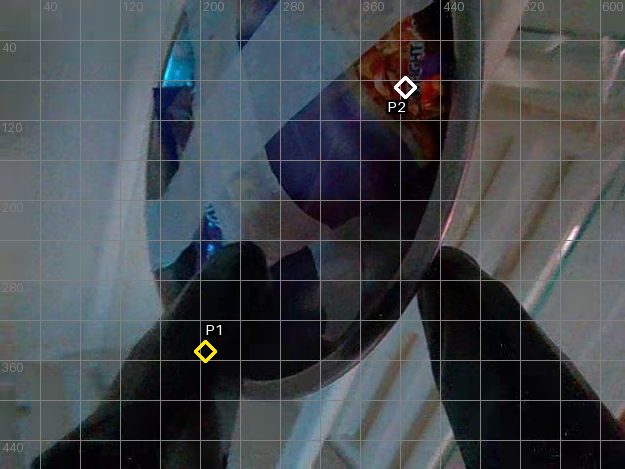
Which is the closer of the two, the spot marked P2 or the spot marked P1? The spot marked P1
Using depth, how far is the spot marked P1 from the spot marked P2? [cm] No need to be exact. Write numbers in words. Seven centimetres
